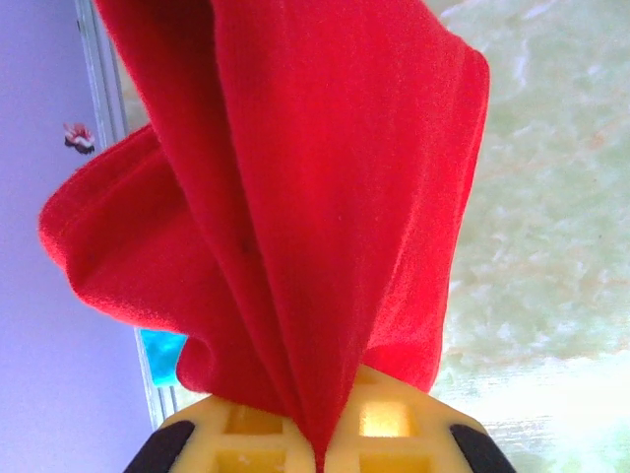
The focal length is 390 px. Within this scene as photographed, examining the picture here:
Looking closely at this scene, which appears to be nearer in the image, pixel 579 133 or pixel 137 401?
pixel 579 133

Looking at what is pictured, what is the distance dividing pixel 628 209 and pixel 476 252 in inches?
4.90

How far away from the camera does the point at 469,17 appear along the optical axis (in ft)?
1.12

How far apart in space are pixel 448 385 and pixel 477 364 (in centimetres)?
3.3

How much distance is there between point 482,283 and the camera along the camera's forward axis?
345 millimetres

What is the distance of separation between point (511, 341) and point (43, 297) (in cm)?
43.5

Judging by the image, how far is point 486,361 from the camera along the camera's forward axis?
0.35 meters

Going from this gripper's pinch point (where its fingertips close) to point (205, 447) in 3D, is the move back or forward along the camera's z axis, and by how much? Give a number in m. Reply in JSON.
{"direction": "back", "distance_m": 0.038}

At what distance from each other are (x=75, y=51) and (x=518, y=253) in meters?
0.54

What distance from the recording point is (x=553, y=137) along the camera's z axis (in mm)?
329

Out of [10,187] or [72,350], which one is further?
[72,350]

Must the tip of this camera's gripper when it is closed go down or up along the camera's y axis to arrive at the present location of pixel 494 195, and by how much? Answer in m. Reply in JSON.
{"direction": "up", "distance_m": 0.066}

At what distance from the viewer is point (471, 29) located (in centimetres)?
34.0

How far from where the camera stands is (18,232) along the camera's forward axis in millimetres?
353

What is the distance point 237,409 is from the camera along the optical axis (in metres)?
0.07

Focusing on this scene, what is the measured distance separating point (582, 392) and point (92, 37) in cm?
63.9

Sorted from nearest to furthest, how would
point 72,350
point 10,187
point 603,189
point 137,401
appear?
point 603,189 < point 10,187 < point 72,350 < point 137,401

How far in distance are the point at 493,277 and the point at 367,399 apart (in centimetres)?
30.9

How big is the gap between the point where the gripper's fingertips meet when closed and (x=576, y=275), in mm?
322

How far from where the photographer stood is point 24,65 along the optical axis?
0.39 meters

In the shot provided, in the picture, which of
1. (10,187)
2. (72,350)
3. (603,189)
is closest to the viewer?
(603,189)

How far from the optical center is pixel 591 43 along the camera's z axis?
0.32 meters

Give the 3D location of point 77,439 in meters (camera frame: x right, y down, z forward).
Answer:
(-0.231, 0.198, 0.372)

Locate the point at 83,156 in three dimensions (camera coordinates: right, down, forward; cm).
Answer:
(-26.8, -9.2, 44.4)

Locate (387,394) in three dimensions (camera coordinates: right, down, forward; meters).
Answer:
(0.014, 0.030, 0.073)

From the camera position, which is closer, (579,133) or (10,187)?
(579,133)

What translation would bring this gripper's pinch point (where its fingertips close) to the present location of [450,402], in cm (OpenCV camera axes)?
(12.3, 12.3, 25.8)
